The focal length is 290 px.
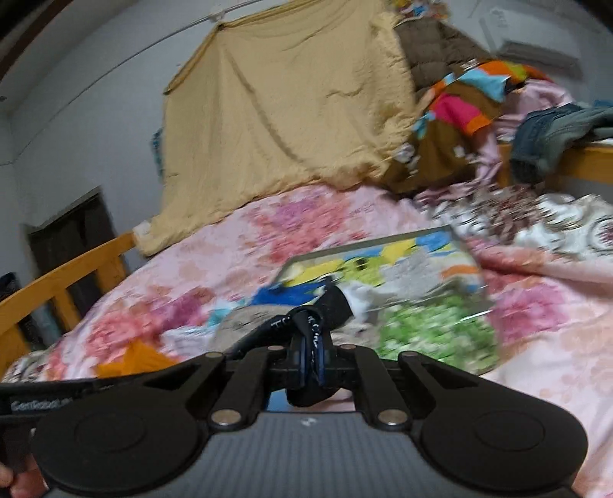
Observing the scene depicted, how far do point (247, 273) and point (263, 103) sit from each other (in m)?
0.850

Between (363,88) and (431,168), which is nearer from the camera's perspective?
(431,168)

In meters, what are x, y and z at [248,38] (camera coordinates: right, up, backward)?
(-0.322, 1.174, -1.095)

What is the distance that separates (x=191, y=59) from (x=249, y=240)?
1180mm

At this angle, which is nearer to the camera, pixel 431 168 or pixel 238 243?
pixel 431 168

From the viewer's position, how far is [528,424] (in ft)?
0.137

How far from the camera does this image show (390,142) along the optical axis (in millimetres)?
846

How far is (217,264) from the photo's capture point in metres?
0.735

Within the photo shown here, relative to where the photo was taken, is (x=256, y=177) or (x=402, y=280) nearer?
(x=402, y=280)

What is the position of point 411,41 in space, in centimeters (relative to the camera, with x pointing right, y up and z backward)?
(36.0, 79.5, -72.6)

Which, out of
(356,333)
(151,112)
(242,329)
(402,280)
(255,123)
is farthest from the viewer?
(151,112)

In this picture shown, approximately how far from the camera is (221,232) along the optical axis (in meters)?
0.897

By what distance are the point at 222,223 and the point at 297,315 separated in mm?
886

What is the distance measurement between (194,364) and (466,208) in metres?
0.607

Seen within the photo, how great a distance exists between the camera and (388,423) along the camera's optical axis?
5.3 cm

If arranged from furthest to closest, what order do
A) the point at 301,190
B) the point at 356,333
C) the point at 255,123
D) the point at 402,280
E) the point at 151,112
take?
the point at 151,112, the point at 255,123, the point at 301,190, the point at 402,280, the point at 356,333

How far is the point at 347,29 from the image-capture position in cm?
101.0

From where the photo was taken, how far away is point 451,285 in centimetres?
29.9

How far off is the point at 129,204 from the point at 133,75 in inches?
32.66

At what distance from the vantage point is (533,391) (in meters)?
0.163

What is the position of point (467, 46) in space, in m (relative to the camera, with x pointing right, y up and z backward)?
(0.616, 0.860, -0.731)

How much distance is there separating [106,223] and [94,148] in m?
0.521

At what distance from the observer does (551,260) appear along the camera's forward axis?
0.258m
